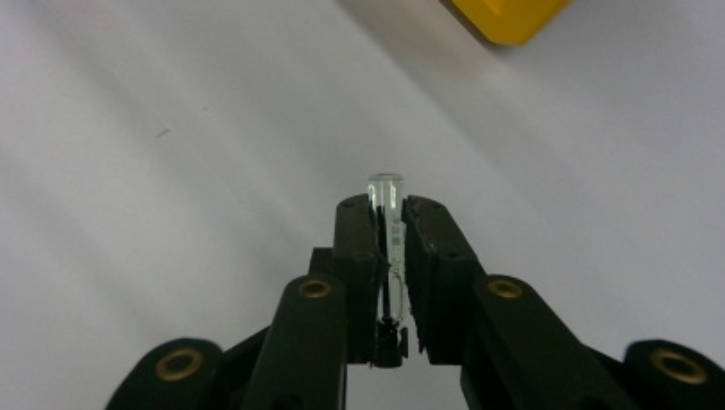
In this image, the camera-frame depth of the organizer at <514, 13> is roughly 16.1 centimeters.
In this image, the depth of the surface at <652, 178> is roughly 19.4 centimeters.
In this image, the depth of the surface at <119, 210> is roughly 15.0 centimeters.
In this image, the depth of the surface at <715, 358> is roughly 18.3 centimeters.
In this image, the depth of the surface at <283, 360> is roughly 5.5 centimeters.
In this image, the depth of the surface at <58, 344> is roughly 13.9 centimeters.
